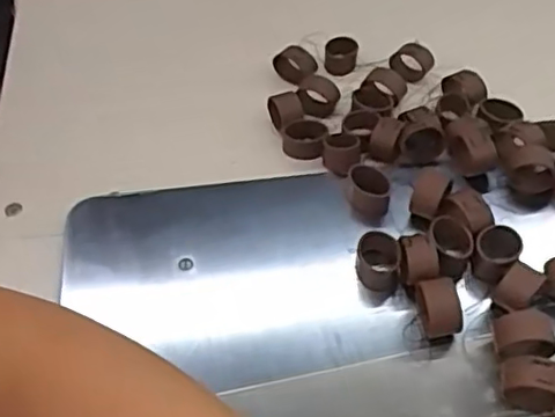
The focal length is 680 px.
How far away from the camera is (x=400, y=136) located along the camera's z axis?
47.6 centimetres

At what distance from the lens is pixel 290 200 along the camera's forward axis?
463 millimetres

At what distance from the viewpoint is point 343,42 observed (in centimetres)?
55.3

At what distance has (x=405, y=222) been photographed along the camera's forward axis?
442mm

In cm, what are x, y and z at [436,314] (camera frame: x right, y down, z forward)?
(8.8, 5.9, 37.9)

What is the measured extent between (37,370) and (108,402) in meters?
0.033

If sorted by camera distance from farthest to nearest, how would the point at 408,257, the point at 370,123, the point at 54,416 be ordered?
the point at 370,123
the point at 408,257
the point at 54,416

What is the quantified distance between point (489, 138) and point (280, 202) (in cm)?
14.7

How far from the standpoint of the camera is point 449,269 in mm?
404

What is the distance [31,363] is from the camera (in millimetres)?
289

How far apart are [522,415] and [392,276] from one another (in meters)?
0.100

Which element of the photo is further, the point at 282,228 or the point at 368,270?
the point at 282,228

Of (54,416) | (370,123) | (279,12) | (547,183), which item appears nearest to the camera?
(54,416)

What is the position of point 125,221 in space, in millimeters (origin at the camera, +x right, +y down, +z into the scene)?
(-100, 9, 448)

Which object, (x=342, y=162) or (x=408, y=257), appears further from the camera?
(x=342, y=162)

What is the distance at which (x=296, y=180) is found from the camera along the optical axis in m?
0.472

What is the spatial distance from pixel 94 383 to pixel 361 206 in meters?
0.225

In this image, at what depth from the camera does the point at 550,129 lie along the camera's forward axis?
1.585ft

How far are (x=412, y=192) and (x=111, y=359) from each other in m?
0.231

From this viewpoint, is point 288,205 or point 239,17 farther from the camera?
point 239,17

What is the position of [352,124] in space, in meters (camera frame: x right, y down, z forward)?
(0.054, -0.061, 0.498)

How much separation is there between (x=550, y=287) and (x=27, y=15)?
19.70 inches

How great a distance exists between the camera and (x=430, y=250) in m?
0.400
